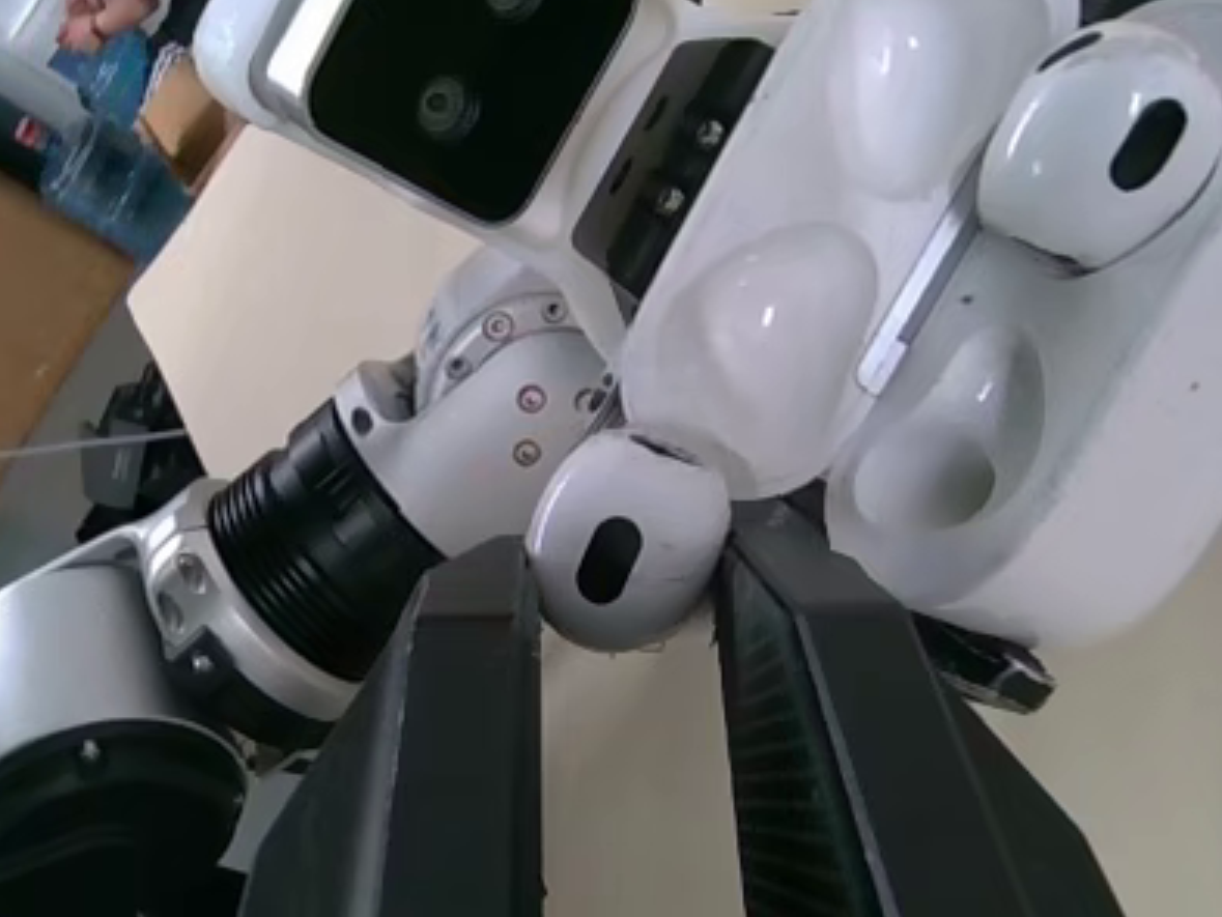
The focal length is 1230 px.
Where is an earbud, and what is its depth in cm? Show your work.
Pixel: (1111, 138)
Opposite edges: (1013, 97), (1202, 192)
Apparent span = sqrt((1202 - 1013)**2 + (192 - 97)**2) = 212 px
Physical span ~ 1.7 cm
Distance = focal length * physical span / apparent span = 1230 * 1.7 / 212 = 9.9 cm
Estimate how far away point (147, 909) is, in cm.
27.6
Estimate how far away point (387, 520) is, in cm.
25.4
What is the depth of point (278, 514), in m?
0.262
